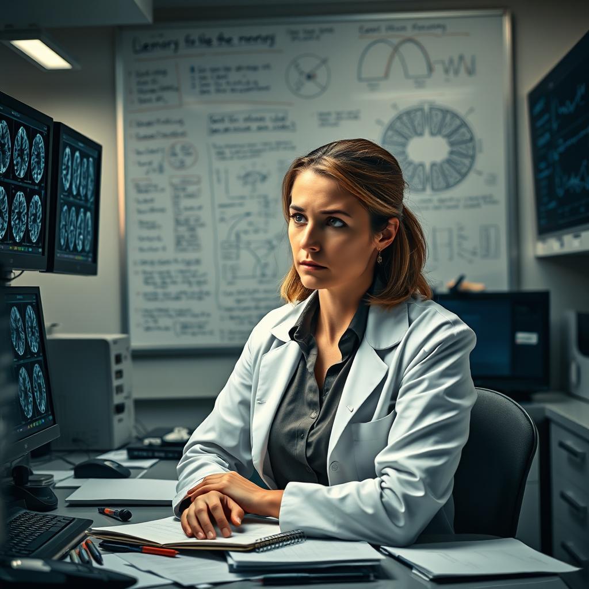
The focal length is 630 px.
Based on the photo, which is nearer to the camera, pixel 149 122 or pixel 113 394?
pixel 113 394

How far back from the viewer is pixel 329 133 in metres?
2.93

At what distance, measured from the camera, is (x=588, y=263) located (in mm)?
2893

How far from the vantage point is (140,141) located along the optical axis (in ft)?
9.62

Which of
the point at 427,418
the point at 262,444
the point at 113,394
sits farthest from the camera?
the point at 113,394

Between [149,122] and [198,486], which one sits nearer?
[198,486]

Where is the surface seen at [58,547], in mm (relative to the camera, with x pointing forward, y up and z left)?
(1018, -409, 382)

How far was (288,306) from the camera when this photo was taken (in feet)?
5.33

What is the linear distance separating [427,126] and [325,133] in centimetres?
47

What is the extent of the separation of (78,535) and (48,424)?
0.46 metres

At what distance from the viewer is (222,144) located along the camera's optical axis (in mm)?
2928

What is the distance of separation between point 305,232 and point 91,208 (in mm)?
911

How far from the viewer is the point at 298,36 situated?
291cm

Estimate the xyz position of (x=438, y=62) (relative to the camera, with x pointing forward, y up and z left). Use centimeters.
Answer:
(289, 107, -66)

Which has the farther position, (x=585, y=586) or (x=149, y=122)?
(x=149, y=122)

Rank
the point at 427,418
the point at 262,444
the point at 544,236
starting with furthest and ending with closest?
the point at 544,236
the point at 262,444
the point at 427,418

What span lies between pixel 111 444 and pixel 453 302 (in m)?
1.49

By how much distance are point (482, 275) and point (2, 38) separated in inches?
85.3

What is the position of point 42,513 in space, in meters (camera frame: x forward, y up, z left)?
(1.18, -0.41, 0.47)

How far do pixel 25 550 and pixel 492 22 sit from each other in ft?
9.31

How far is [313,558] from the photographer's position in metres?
0.96

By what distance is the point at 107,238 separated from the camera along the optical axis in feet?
9.67

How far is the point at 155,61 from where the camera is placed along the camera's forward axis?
292 centimetres
